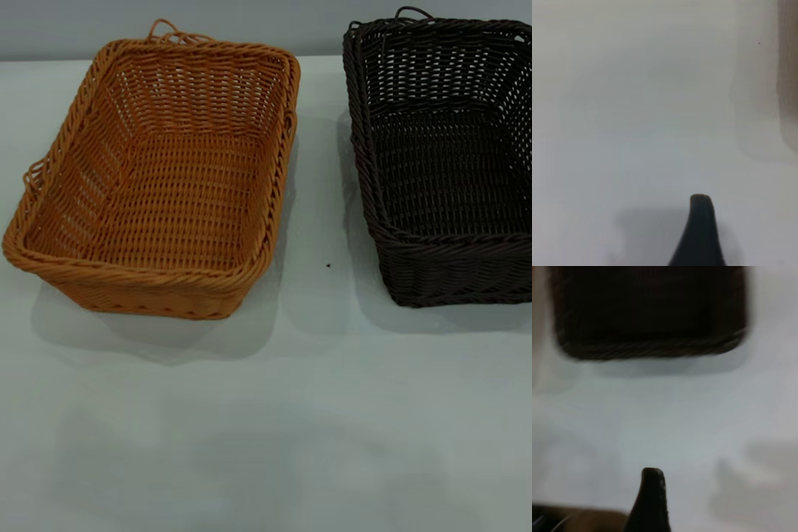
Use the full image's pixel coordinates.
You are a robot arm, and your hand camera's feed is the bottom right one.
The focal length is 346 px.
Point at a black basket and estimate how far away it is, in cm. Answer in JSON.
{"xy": [650, 309], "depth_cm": 43.8}
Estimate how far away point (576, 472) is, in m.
0.45
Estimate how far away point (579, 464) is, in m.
0.45
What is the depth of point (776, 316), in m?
0.41
